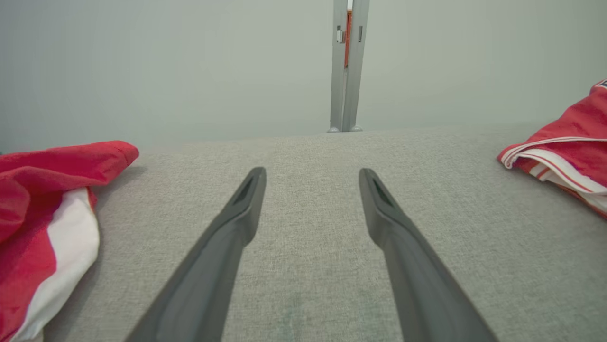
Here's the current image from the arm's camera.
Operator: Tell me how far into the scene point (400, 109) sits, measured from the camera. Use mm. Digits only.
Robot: 667
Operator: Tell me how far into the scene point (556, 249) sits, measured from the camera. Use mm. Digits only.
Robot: 171
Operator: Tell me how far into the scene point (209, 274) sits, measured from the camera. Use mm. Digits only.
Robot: 61
